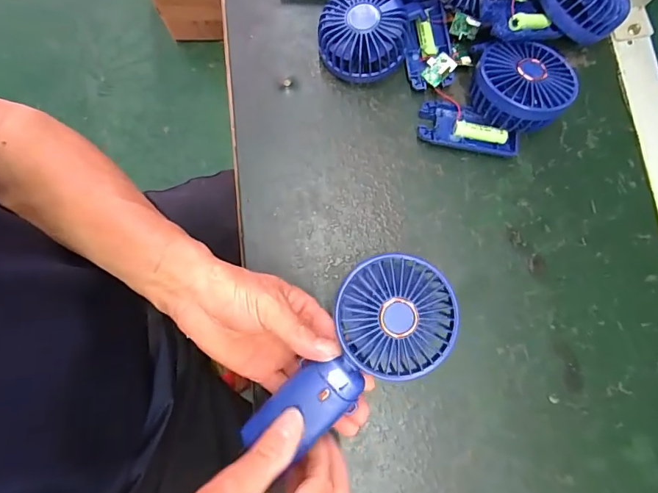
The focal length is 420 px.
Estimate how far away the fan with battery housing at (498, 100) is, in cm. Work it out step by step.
Edge pixels: (441, 147), (552, 48)
Real size ≈ 13.8 cm
Size in pixels = √((552 − 441)² + (147 − 48)²) = 149 px
Depth = focal length × real size ÷ size in pixels = 420 × 13.8 ÷ 149 = 38.9 cm
